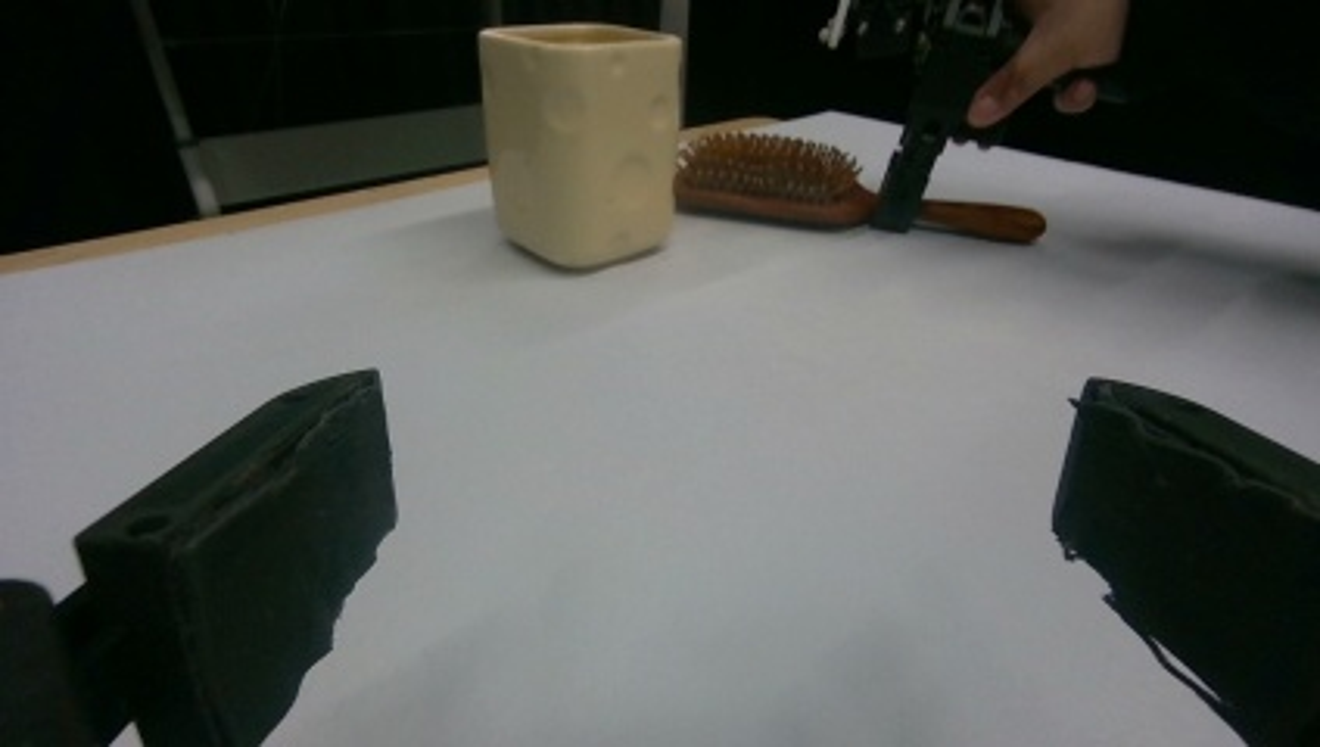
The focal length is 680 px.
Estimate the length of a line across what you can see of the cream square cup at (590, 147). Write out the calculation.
Physical size ≈ 9.8 cm
Edge pixels: (487, 147), (674, 147)
Apparent size = 674 − 487 = 187 px
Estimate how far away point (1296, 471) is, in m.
0.066
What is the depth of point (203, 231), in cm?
39.5
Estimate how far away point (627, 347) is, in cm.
29.2
